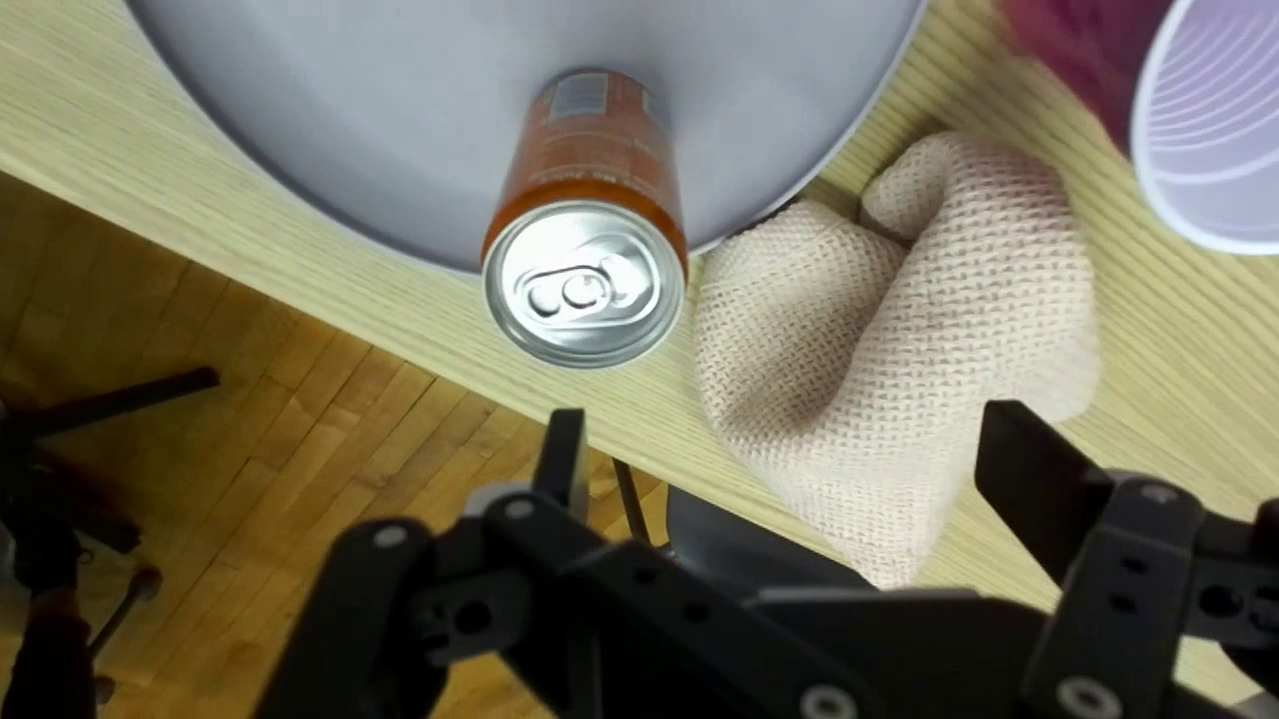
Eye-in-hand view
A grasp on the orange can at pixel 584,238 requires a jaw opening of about 4.9 centimetres.
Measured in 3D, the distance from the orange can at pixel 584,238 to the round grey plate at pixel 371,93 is 12.9 centimetres.
